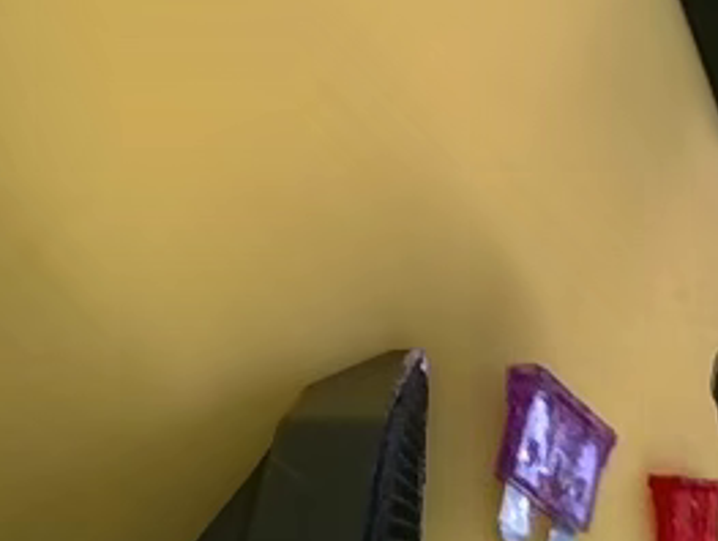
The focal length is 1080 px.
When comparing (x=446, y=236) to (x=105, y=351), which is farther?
(x=446, y=236)

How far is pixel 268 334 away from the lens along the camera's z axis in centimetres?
8.9

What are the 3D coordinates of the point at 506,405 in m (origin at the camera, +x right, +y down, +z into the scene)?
(0.016, 0.014, 0.114)

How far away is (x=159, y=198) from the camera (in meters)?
0.084

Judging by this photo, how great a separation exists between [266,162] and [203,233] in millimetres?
11

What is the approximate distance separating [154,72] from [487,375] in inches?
1.86

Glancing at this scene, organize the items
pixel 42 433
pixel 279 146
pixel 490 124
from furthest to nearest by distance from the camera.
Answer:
pixel 490 124, pixel 279 146, pixel 42 433

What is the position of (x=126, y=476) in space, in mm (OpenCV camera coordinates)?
(-16, 14, 76)

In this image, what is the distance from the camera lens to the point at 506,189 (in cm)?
12.5

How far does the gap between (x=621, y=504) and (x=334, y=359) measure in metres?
0.053

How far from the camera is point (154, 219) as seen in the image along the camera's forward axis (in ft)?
0.274

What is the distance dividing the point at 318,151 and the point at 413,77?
0.067 ft

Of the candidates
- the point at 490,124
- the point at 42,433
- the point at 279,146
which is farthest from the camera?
the point at 490,124

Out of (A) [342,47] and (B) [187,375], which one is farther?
(A) [342,47]

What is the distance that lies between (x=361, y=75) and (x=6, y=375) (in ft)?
0.164

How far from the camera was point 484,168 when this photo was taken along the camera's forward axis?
0.400 ft

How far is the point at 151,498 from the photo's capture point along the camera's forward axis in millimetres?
77

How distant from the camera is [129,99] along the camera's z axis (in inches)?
3.33

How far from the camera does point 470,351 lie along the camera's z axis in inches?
4.39

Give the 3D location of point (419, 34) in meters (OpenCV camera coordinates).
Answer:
(0.007, -0.026, 0.117)

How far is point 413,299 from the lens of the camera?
10.6cm

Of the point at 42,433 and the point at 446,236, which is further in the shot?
the point at 446,236

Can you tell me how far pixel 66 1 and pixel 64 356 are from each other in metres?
0.027
